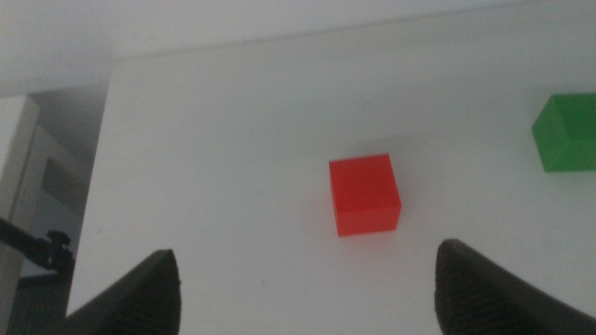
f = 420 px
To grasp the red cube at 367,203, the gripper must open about 5.1 centimetres.
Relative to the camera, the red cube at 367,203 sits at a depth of 33.2 centimetres.
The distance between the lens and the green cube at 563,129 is 35.5 centimetres.
